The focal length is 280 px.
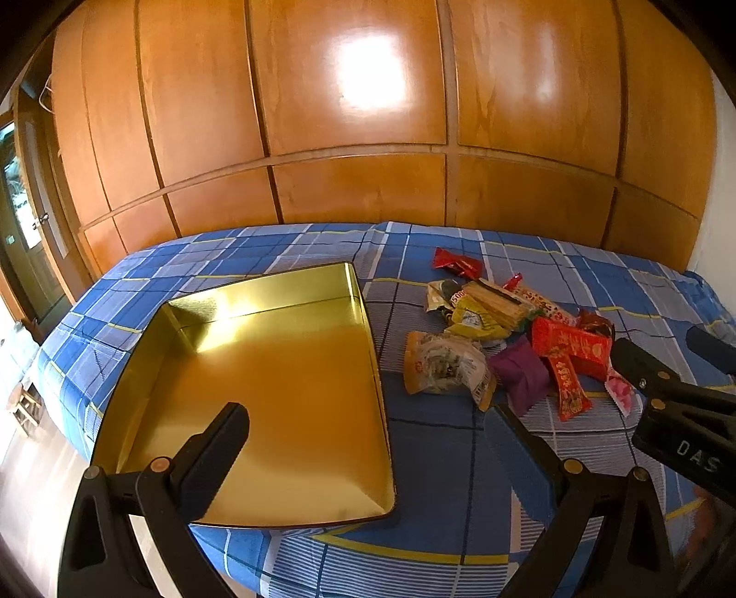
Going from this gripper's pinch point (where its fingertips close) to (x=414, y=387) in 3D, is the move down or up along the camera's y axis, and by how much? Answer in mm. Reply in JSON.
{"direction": "down", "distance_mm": 21}

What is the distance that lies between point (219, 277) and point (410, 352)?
0.370 metres

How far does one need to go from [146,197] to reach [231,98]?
0.444m

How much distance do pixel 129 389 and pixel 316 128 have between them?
0.544 meters

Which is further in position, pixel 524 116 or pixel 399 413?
pixel 524 116

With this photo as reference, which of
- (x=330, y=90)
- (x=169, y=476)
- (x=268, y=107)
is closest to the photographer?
(x=169, y=476)

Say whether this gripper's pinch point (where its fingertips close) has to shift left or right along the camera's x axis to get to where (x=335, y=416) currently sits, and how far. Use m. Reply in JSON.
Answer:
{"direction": "left", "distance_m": 0.027}

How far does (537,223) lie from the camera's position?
490 mm

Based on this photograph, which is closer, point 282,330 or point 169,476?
point 169,476

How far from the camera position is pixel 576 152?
36.3 centimetres

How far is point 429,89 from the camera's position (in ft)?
1.229

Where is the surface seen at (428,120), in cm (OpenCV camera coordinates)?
(11.6, -37.0, 41.8)

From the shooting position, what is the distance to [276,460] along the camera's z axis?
206 mm

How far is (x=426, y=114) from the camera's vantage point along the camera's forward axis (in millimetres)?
410

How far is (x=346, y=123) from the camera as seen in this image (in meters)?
0.450

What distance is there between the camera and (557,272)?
38.5 centimetres

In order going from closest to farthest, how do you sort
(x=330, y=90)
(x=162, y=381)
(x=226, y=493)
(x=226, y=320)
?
(x=226, y=493), (x=162, y=381), (x=226, y=320), (x=330, y=90)

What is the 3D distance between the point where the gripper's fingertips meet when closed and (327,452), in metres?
0.113

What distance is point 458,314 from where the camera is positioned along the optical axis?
0.954ft

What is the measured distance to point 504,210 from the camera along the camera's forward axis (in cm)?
49.6

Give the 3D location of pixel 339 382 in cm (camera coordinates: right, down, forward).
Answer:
(-2.5, 5.9, 26.5)

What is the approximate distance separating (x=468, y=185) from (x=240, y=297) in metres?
0.458

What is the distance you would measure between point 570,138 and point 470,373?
516 millimetres

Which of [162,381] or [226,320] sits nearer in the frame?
[162,381]

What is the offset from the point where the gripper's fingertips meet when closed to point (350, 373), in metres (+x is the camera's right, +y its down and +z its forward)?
(-0.014, 0.017, 0.141)

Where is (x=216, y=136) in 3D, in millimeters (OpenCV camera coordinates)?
(-349, -431, 491)

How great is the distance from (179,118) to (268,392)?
715 millimetres
